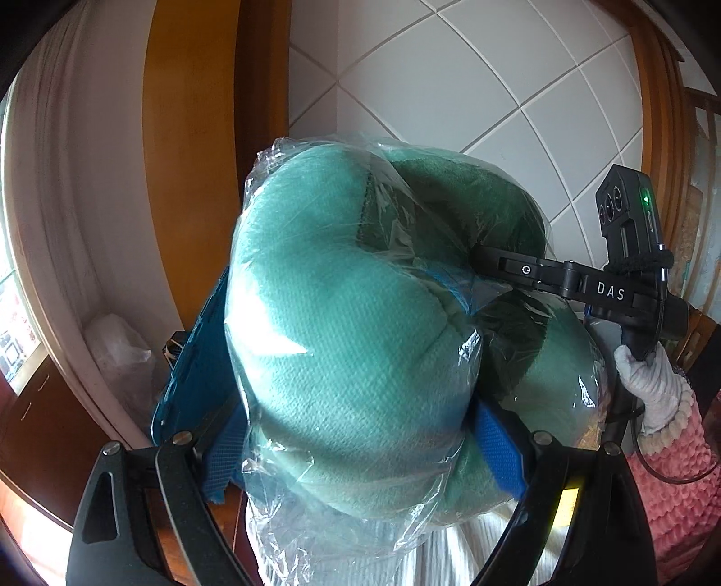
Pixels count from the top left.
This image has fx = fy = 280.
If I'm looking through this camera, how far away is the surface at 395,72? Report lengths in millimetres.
584mm.

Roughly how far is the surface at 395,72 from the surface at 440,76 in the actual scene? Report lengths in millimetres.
134mm.

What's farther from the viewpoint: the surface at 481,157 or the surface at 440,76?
The surface at 481,157.

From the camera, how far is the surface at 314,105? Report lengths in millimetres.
630mm.

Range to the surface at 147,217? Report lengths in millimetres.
753mm.

